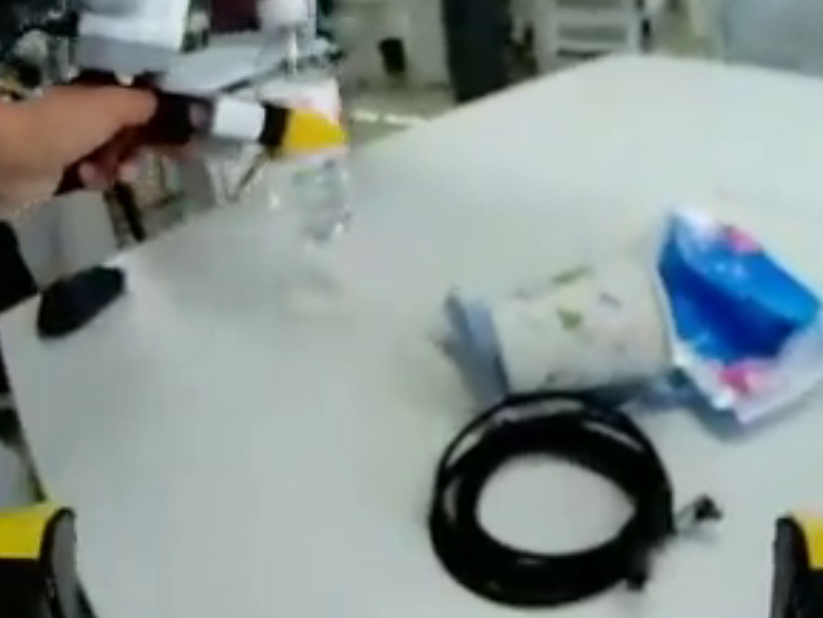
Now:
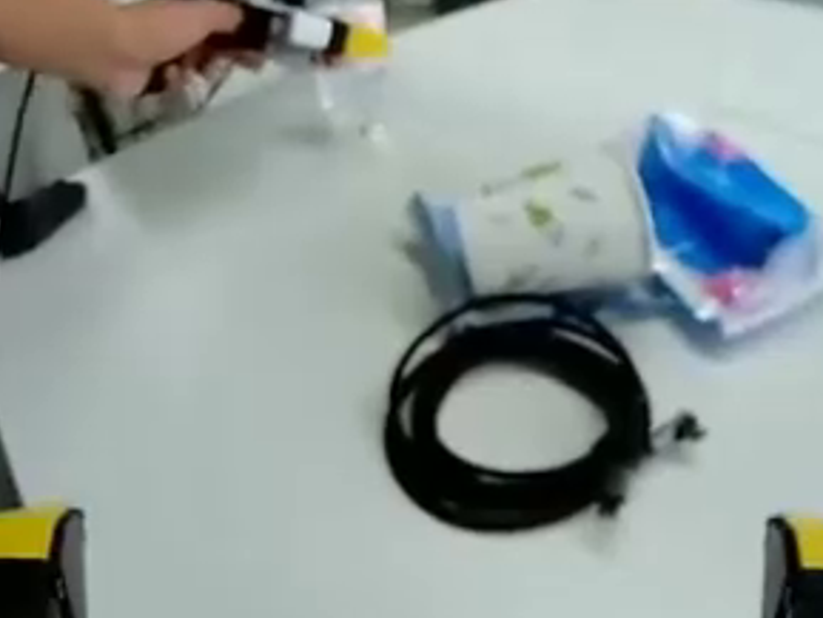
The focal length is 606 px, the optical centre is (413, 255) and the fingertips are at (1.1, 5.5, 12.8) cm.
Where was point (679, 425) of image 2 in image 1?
[699, 507]
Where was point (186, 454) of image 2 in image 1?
[237, 536]
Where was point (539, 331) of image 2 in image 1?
[570, 424]
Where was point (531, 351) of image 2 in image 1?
[563, 443]
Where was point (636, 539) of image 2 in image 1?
[659, 614]
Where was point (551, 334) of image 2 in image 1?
[580, 427]
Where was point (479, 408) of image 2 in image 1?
[517, 496]
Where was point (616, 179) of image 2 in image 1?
[638, 280]
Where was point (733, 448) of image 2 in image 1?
[749, 525]
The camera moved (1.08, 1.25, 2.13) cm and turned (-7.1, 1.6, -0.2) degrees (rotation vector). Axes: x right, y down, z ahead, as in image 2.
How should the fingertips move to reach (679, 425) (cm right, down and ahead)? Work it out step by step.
In image 1: (699, 507)
Lens distortion: too large to triangulate
Estimated depth ≈ 21.1 cm
Right of the camera ≈ 10.2 cm
Down from the camera ≈ 6.5 cm
From the fingertips = (right, down, depth) - fingertips = (10.2, 6.5, 21.1) - (1.1, 5.5, 12.8) = (9.1, 1.0, 8.3) cm
If I closed now, would that point be between the fingertips? no
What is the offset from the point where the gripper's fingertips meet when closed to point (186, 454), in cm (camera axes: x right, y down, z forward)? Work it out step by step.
In image 1: (237, 536)
Lens distortion: noticeable, but triangulation still works here
Corrected for the turn = (237, 536) rotated by (7.1, -1.6, 0.2) degrees = (227, 451)
Shift in x = 227 - 186 = 41 px
Pixels from centre = 227 - 413 = -186 px
Depth = (focal length × move right - pixels from centre × move ahead) / shift = (606 × 1.08 - (-186) × 2.13) / 41 = (654.48 - (-396.18)) / 41 = 1050.66 / 41 = 25.6 cm
Right of the camera ≈ -10.5 cm
Down from the camera ≈ 9.2 cm
From the fingertips = (right, down, depth) - fingertips = (-10.5, 9.2, 25.6) - (1.1, 5.5, 12.8) = (-11.6, 3.7, 12.8) cm
If I closed now, would that point be between the fingertips? no
